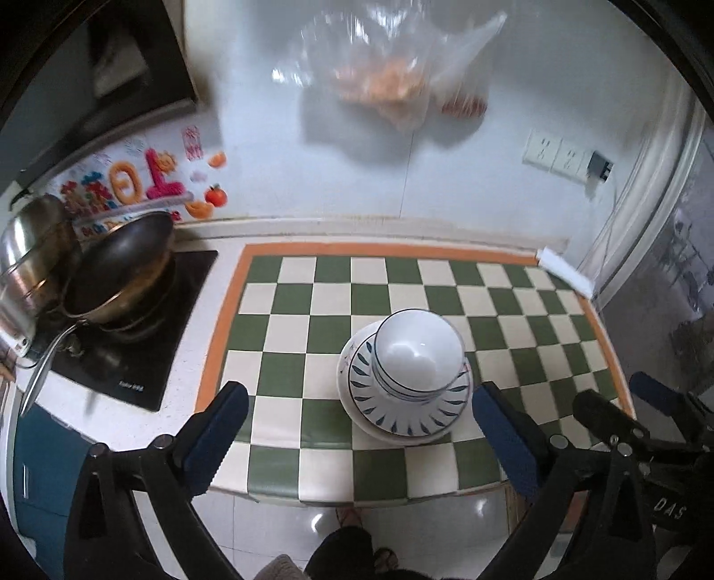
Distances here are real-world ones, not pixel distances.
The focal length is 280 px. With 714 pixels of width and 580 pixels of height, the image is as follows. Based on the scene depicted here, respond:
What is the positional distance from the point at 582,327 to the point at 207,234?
0.988 m

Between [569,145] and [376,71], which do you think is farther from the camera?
[569,145]

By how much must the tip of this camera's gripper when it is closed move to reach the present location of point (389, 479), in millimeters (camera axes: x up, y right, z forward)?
(-213, 41, 198)

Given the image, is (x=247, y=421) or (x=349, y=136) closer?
(x=247, y=421)

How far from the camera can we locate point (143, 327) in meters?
0.424

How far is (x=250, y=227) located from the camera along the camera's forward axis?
0.627 meters

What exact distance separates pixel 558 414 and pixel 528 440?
0.474 metres

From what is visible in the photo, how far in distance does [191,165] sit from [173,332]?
378 millimetres

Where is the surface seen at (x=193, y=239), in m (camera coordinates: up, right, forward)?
(0.177, -0.454, 0.634)

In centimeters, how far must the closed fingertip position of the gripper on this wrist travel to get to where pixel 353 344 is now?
28.7

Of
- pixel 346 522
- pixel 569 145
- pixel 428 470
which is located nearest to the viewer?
pixel 428 470

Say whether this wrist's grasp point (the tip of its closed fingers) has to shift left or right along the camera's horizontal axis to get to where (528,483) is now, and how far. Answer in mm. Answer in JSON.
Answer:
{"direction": "right", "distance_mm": 53}

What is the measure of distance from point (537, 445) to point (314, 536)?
3.741 feet

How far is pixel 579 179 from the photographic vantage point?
0.489 metres

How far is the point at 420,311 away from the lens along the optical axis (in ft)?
1.167

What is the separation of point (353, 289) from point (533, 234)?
54.6 centimetres

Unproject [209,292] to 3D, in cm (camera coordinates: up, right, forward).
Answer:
(2.6, -32.1, 52.3)

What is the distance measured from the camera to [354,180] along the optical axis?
556 mm

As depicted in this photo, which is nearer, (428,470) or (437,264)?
(428,470)

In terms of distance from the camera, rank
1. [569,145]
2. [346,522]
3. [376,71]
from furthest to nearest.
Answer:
[346,522]
[569,145]
[376,71]

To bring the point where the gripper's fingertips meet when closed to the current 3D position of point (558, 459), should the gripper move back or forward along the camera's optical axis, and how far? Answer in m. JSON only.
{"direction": "back", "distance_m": 0.074}

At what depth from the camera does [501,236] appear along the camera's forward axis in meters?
0.655

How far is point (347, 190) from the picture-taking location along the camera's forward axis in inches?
22.67

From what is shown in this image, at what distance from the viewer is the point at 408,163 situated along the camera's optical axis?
0.519 meters

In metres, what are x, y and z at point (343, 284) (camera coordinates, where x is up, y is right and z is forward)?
(0.039, -0.034, 0.552)

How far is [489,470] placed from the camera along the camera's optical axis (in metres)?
0.332

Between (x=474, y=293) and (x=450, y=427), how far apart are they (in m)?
0.311
